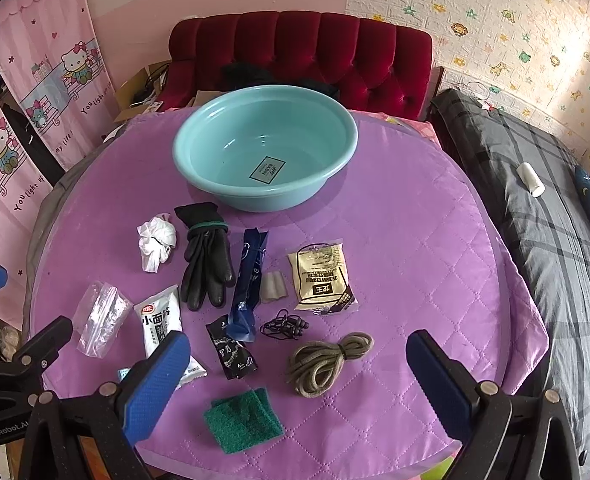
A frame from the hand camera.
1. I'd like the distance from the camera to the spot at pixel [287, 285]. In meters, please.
0.336 meters.
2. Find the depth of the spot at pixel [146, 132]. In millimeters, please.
507 millimeters.
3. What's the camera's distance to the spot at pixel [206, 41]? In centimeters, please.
92.5 centimeters.
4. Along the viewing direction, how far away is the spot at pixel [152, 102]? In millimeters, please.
952 millimeters.
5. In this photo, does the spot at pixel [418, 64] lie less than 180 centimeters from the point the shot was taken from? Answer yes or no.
Yes.
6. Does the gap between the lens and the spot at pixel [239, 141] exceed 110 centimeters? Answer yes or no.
No.
